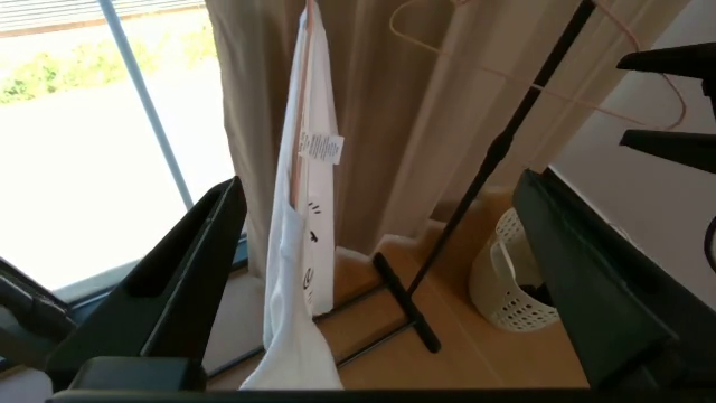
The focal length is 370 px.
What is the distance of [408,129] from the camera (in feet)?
2.853

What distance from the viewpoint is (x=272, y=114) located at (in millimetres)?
624

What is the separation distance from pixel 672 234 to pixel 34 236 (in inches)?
82.68

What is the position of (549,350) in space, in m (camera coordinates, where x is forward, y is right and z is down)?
(1.286, 0.708, 0.536)

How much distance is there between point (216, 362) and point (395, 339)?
1.919ft

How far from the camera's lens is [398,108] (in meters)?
0.811

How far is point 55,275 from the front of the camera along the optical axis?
3.540 feet

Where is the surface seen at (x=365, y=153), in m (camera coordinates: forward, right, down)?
(0.906, 0.032, -0.118)

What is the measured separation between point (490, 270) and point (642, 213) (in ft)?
2.509

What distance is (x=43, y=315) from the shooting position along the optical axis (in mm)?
394

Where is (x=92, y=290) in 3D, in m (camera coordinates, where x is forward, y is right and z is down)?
(1.167, -0.841, 0.289)

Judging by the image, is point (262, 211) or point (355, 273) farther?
point (355, 273)

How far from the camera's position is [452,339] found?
1.270 metres

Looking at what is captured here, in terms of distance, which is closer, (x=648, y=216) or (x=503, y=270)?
(x=503, y=270)

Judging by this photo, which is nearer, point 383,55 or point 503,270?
point 383,55

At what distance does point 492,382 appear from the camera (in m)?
1.192

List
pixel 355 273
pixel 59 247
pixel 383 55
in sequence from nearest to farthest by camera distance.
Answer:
pixel 383 55, pixel 59 247, pixel 355 273

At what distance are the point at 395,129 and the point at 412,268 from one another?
2.338 feet

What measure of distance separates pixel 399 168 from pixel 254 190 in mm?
411

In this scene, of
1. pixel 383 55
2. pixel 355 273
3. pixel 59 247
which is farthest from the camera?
pixel 355 273

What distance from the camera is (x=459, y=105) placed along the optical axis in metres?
0.913

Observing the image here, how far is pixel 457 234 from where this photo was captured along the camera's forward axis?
1.552 m

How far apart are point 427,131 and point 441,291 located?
690 mm
